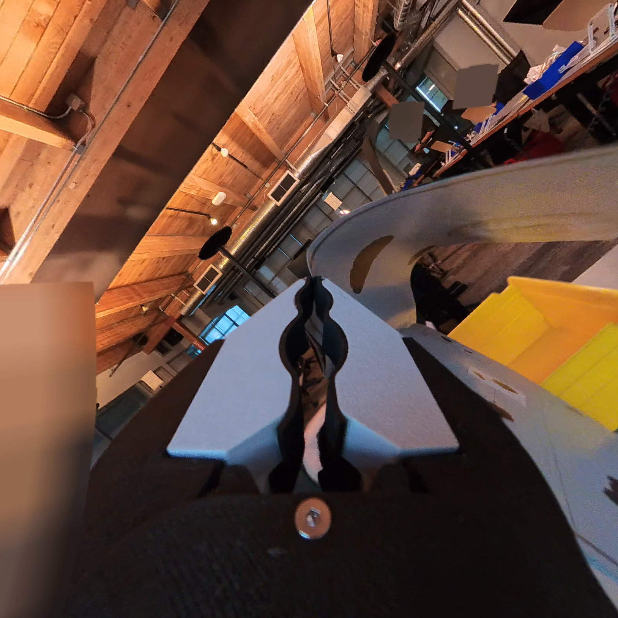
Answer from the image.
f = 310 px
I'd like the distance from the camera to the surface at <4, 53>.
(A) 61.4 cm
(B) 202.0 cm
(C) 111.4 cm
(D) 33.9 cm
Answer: (B) 202.0 cm
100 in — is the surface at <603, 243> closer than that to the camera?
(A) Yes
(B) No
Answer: (A) Yes
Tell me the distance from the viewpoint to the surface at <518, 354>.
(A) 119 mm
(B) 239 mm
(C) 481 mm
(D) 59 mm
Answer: (C) 481 mm
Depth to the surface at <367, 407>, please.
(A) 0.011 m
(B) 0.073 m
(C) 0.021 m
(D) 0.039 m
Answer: (B) 0.073 m
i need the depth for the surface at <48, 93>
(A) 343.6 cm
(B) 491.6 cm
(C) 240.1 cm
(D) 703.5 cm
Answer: (C) 240.1 cm
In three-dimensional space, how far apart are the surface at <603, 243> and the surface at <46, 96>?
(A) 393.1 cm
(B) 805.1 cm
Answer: (A) 393.1 cm
